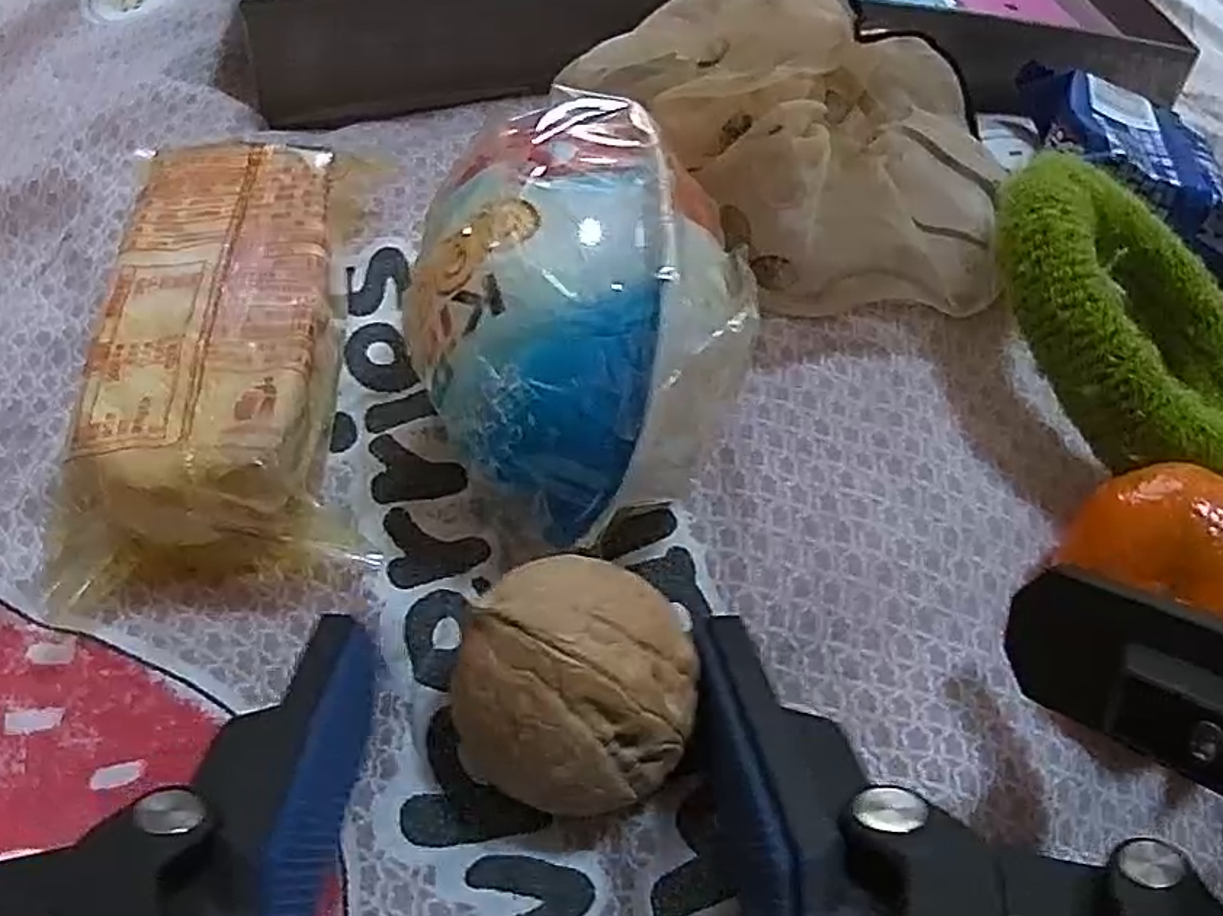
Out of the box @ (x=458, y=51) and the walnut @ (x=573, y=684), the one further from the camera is the box.
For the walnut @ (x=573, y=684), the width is 29 millimetres.
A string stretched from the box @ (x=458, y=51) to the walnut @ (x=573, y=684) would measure 161 millimetres.
